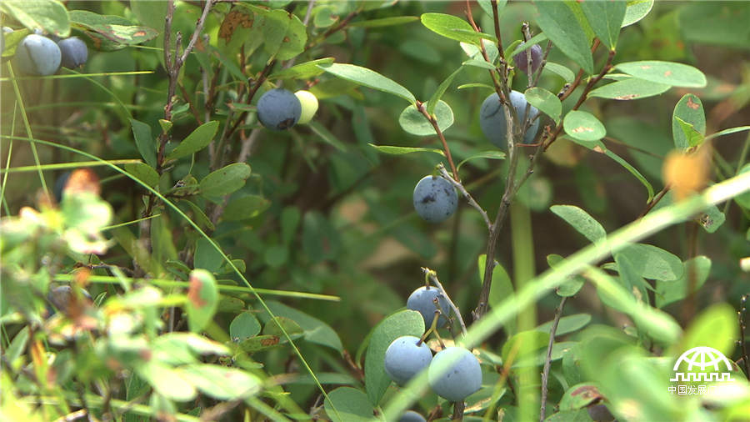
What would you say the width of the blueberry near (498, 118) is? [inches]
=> Just about 0.5 inches.
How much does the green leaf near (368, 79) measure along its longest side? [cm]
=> 2.0 centimeters.
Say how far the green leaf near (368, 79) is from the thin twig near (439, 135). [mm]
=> Looks like 21 millimeters.
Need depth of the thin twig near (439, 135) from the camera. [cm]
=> Depth: 24.7 centimeters.
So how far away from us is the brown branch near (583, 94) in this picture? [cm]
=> It's 23.0 centimeters away.
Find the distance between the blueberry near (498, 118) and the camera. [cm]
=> 26.2 centimeters or so.
